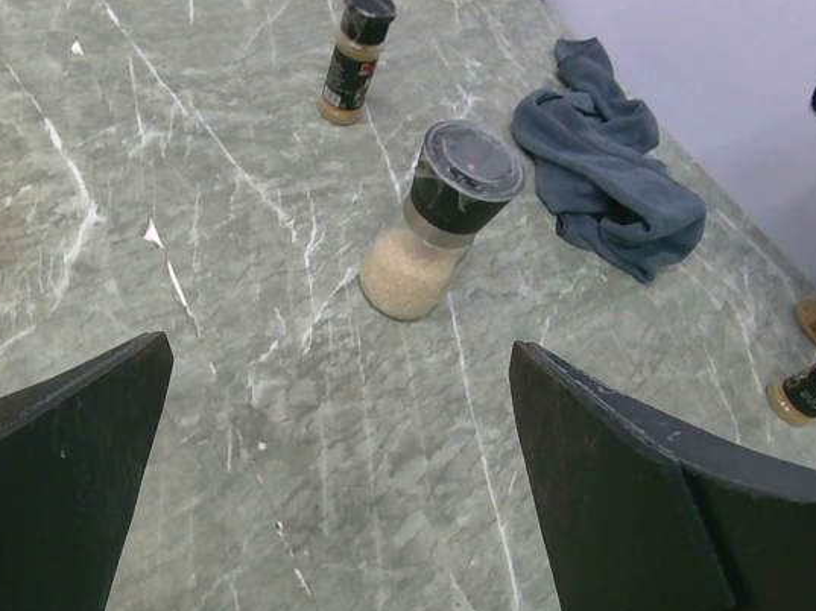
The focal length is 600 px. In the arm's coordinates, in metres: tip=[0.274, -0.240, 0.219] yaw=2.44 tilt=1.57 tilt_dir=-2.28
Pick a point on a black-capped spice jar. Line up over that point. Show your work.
Black-capped spice jar: at (370, 9)
Going straight down, the gripper lands at: (226, 555)
Error right in the image ≈ 0.034 m
Error up in the image ≈ 0.353 m
Image right, in the arm's axes = (cos(yaw), sin(yaw)) = (cos(2.44), sin(2.44)) = (-0.764, 0.645)
Image up, in the arm's axes = (-sin(yaw), cos(yaw)) = (-0.645, -0.764)
Move = error right × image right + error up × image up = 0.034 × (-0.764, 0.645) + 0.353 × (-0.645, -0.764) = (-0.254, -0.248) m
Target = tip + move = (0.274, -0.240) + (-0.254, -0.248) = (0.020, -0.488) m
Length of the move = √((-0.254)² + (-0.248)²) = 0.355 m
Already lined up (within 0.02 m)? 0.355 ≥ 0.02, so no
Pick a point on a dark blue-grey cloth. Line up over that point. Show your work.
Dark blue-grey cloth: at (619, 207)
Going straight down, the gripper lands at: (226, 555)
Error right in the image ≈ 0.285 m
Error up in the image ≈ 0.295 m
Image right, in the arm's axes = (cos(yaw), sin(yaw)) = (cos(2.44), sin(2.44)) = (-0.764, 0.645)
Image up, in the arm's axes = (-sin(yaw), cos(yaw)) = (-0.645, -0.764)
Move = error right × image right + error up × image up = 0.285 × (-0.764, 0.645) + 0.295 × (-0.645, -0.764) = (-0.408, -0.042) m
Target = tip + move = (0.274, -0.240) + (-0.408, -0.042) = (-0.134, -0.282) m
Length of the move = √((-0.408)² + (-0.042)²) = 0.410 m
Already lined up (within 0.02 m)? 0.410 ≥ 0.02, so no
